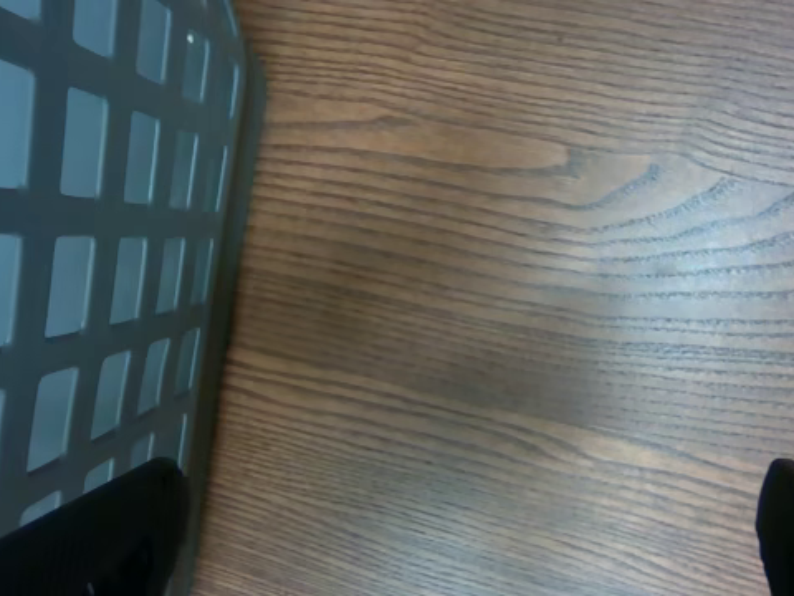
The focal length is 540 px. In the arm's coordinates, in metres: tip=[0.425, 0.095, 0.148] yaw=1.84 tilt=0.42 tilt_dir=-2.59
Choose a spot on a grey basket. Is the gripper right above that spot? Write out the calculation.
Grey basket: pixel (98, 96)
Spot straight below the gripper: (505, 355)
Error right in the picture ≈ -0.101 m
Error up in the picture ≈ 0.084 m
Picture right, in the arm's axes = (cos(yaw), sin(yaw)) = (cos(1.84), sin(1.84)) = (-0.266, 0.964)
Picture up, in the arm's axes = (-sin(yaw), cos(yaw)) = (-0.964, -0.266)
Move = error right · picture right + error up · picture up = -0.101 · (-0.266, 0.964) + 0.084 · (-0.964, -0.266) = (-0.054, -0.120) m
New position = tip + move = (0.425, 0.095) + (-0.054, -0.120) = (0.371, -0.025) m
Distance to move = √((-0.054)² + (-0.120)²) = 0.132 m
Lined up (within 0.02 m)? 0.132 ≥ 0.02, so no
